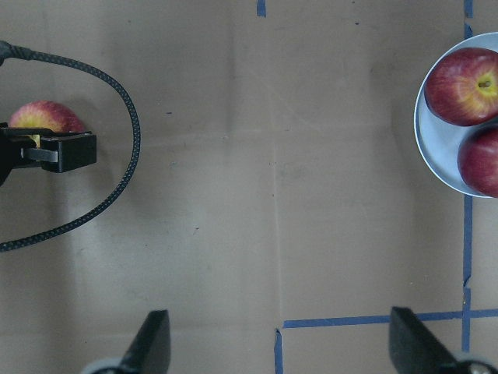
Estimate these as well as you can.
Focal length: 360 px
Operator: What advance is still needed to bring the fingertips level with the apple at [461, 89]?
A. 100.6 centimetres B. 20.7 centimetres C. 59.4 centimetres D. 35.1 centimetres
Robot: B
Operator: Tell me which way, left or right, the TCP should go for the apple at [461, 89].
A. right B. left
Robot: A
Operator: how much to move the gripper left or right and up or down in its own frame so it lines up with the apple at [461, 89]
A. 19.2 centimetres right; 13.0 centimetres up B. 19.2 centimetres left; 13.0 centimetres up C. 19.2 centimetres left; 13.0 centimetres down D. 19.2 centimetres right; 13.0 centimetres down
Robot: A
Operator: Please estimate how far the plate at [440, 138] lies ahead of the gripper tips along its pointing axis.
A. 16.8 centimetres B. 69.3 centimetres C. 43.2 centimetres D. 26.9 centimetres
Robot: D
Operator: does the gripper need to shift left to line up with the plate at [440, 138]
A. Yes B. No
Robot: B
